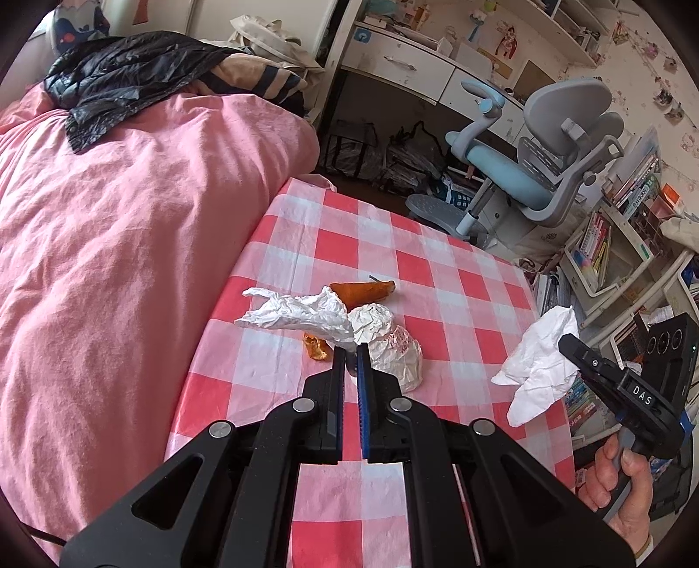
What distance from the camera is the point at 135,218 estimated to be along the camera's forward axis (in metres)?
0.193

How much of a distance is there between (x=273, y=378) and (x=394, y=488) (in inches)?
5.66

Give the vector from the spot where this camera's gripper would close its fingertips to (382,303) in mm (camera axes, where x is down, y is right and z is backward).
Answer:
(-13, 40, -180)

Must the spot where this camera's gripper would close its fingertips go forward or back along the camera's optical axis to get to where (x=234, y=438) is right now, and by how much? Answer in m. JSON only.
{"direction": "back", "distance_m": 0.071}

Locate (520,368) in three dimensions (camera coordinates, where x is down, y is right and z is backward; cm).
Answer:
(7.8, 15.9, -20.3)

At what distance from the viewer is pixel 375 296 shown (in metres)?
0.296

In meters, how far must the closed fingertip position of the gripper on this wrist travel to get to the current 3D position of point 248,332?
0.135

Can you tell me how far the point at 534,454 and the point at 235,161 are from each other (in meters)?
0.563

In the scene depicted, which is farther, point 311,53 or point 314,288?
point 311,53

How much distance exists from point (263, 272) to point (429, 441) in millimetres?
249

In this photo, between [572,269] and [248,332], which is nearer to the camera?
[248,332]

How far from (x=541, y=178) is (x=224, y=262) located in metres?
0.830

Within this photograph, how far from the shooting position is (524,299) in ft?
1.395

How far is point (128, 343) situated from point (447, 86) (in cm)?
118.5

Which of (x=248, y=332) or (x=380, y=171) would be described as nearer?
(x=248, y=332)

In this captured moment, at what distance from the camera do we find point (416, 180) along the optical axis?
135.4 cm

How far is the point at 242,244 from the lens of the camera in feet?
0.962

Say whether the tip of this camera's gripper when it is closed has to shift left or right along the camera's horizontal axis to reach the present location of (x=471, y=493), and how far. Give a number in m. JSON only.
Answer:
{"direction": "right", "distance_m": 0.033}

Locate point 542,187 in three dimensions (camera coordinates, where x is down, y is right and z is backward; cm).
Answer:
(-28.2, 56.7, -59.6)

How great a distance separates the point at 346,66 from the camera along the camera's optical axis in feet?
2.534

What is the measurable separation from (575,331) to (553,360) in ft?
0.106

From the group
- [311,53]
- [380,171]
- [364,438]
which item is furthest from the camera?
[380,171]

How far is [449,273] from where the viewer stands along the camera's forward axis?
1.282 ft

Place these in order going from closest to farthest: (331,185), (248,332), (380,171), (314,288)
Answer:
(248,332) → (314,288) → (331,185) → (380,171)

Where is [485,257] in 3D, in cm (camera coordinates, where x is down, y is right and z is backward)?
(-5.1, 25.9, -46.1)

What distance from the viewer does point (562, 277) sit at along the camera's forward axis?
31.52 inches

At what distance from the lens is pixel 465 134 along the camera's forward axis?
63.7cm
